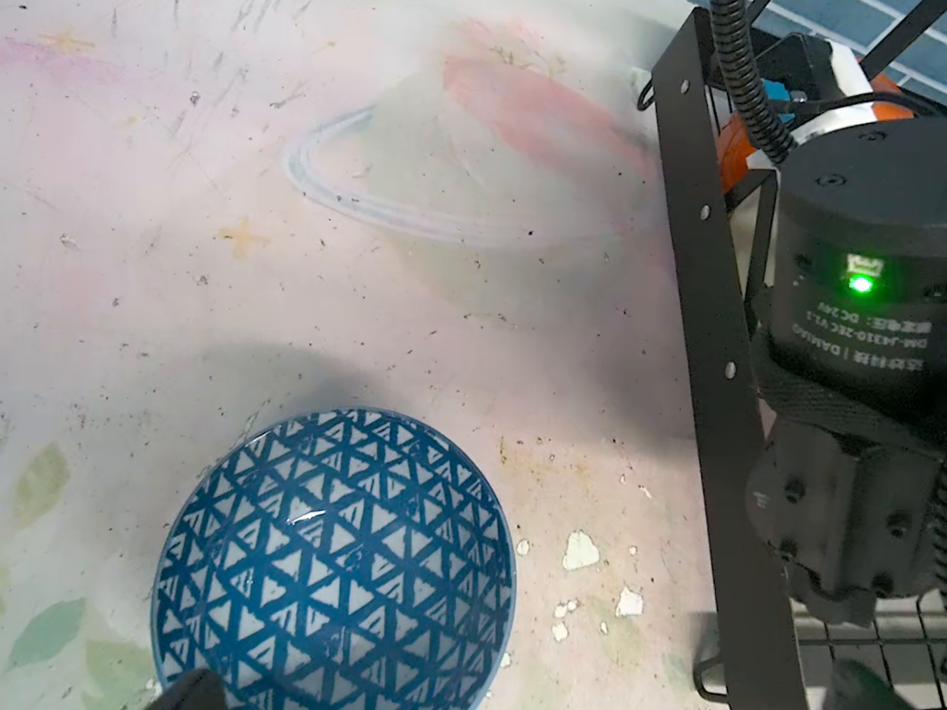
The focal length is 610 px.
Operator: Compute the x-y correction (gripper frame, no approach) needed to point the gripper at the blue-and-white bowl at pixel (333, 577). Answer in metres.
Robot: 0.077 to the left, 0.110 down
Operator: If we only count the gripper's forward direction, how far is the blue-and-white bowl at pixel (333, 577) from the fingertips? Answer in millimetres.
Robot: 117
